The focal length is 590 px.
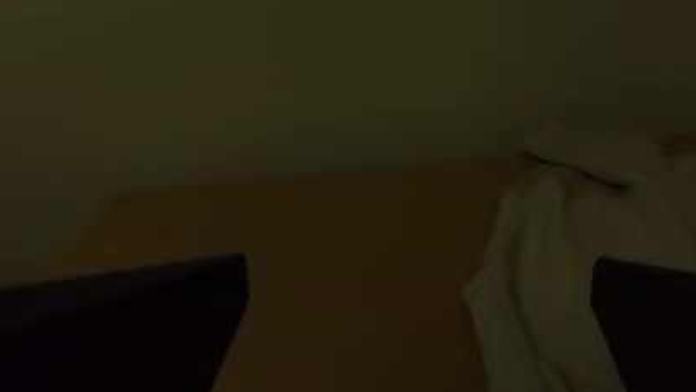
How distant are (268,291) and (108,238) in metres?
0.185

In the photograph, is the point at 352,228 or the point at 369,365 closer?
the point at 369,365

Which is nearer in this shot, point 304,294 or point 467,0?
point 304,294

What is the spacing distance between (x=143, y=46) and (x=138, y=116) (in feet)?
0.244

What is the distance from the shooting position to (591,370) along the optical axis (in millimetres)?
274

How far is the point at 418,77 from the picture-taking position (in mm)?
580

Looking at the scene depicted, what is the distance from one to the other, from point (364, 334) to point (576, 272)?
0.139m

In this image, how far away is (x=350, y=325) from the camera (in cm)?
35.0

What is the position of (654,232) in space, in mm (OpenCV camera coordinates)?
(215, 32, 378)

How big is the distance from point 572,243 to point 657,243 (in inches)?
2.41

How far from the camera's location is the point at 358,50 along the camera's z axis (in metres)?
0.566

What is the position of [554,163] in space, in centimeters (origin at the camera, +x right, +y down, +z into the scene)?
(18.9, -2.8, 51.9)

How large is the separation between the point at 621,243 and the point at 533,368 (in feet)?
0.458

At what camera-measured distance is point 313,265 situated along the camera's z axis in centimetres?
42.1

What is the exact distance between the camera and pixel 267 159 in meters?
0.611

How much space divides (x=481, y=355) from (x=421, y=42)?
352mm

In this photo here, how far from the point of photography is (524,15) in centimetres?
55.7

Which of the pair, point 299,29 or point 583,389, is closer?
point 583,389

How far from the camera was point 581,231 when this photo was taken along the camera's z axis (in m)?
0.393

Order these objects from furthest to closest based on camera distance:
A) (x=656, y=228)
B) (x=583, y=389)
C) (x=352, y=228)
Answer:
(x=352, y=228), (x=656, y=228), (x=583, y=389)

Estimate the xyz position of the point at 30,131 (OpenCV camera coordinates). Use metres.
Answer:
(-0.357, -0.061, 0.589)

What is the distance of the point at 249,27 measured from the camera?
55.1cm

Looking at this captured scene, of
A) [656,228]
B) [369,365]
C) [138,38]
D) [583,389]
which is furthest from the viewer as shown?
[138,38]
